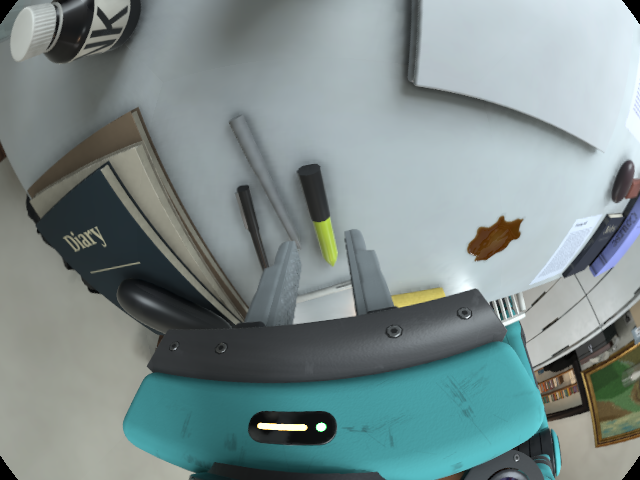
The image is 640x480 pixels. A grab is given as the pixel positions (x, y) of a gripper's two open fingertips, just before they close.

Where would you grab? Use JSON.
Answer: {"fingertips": [[303, 225], [343, 218]]}

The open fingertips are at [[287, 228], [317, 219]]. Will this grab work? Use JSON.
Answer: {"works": false, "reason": "off_balance"}

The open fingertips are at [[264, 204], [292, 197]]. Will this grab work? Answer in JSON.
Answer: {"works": true}

